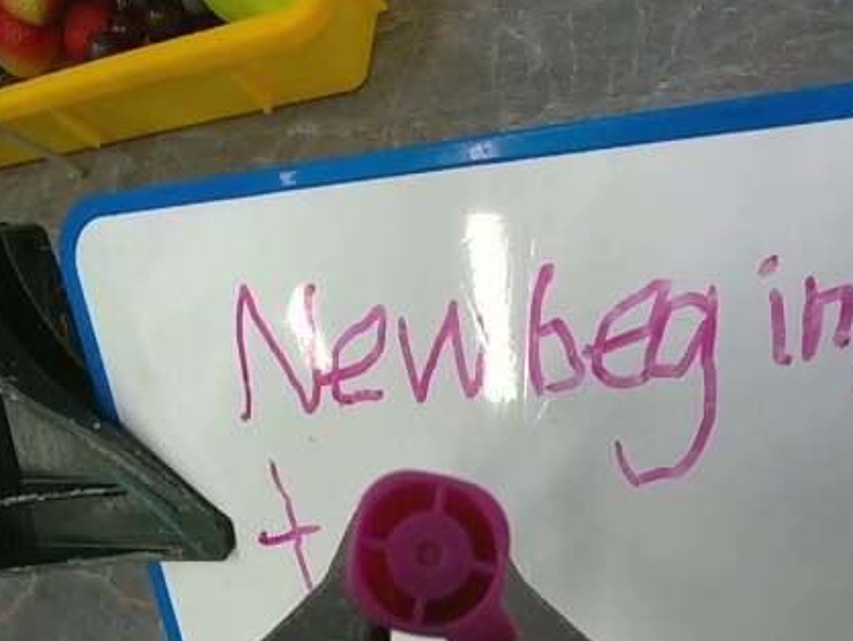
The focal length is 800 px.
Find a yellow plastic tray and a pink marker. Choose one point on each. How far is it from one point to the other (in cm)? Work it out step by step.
Yellow plastic tray: at (305, 52), depth ≈ 35.4 cm
Pink marker: at (431, 535), depth ≈ 8.0 cm
Gap in the image plane ≈ 19.1 cm
Depth gap = 35.4 − 8.0 = 27.4 cm
Straight-line distance = √(gap in the image plane² + depth gap²) = √(19.1² + 27.4²) = 33.4 cm
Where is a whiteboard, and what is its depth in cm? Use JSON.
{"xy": [772, 415], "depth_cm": 15.8}
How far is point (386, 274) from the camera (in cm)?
18.6
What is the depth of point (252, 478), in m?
0.23
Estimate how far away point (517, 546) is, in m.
0.20
